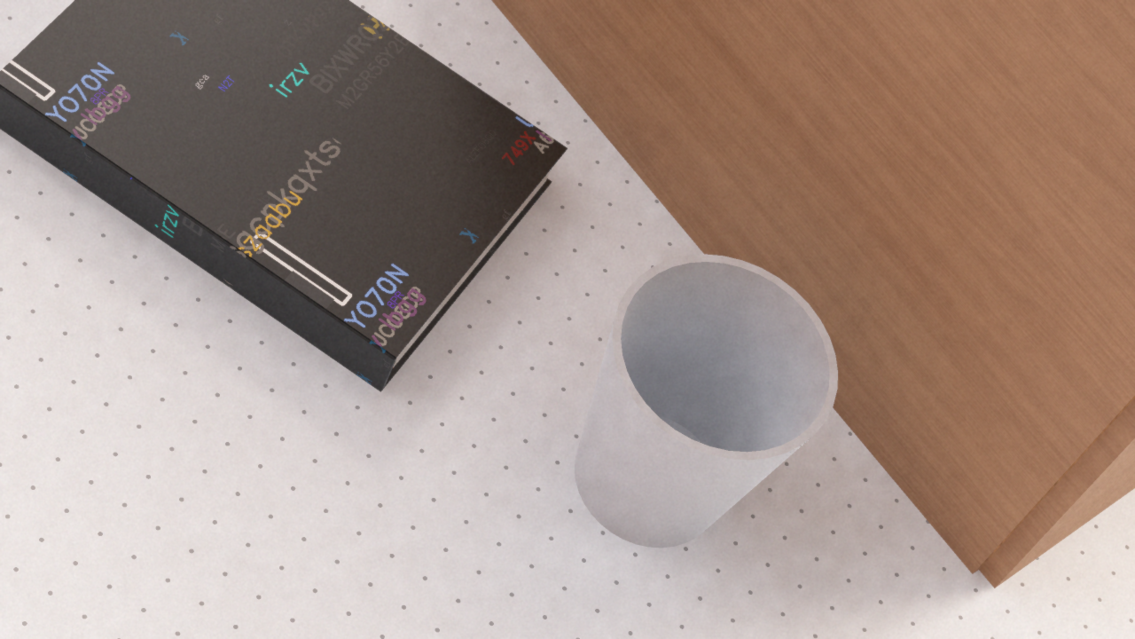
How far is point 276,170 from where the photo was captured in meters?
0.938

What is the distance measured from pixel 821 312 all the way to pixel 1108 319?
143mm

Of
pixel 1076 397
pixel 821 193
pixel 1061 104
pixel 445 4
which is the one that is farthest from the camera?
pixel 445 4

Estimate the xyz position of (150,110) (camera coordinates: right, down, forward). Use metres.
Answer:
(-0.150, -0.075, 0.937)

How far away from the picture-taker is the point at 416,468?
3.009ft

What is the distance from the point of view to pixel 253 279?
3.028 ft

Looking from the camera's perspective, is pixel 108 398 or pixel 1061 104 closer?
pixel 1061 104

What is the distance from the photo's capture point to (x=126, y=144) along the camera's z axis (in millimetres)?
927

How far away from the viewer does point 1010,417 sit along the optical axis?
0.901m

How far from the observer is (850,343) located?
3.128ft

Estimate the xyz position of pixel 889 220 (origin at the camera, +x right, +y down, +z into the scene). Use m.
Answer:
(0.112, -0.034, 0.905)

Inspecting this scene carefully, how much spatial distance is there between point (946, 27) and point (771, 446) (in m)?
0.161

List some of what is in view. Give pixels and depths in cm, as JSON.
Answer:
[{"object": "cup", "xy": [709, 386], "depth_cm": 93.3}]

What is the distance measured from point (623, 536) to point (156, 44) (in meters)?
0.247

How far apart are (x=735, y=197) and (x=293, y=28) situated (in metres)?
0.176

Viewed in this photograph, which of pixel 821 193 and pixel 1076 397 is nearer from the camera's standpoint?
pixel 1076 397

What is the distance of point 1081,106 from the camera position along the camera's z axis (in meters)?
0.809

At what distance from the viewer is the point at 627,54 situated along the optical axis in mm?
982
